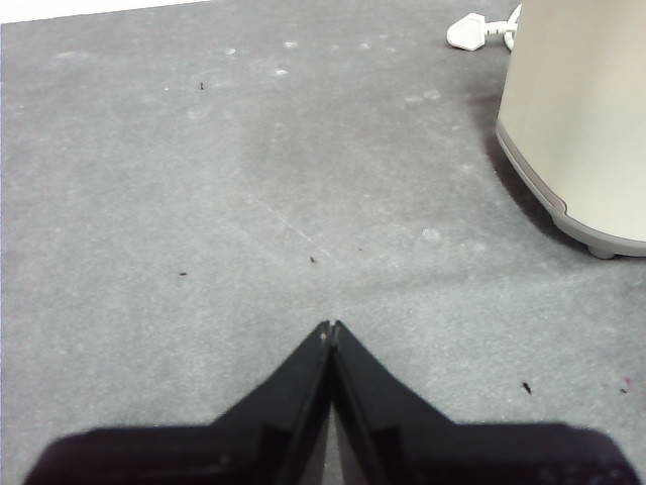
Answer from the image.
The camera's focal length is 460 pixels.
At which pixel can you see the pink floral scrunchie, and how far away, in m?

I don't see a pink floral scrunchie.

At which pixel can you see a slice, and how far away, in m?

I can't see the slice here.

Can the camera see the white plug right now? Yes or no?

yes

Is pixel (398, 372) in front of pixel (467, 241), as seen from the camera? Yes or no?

yes

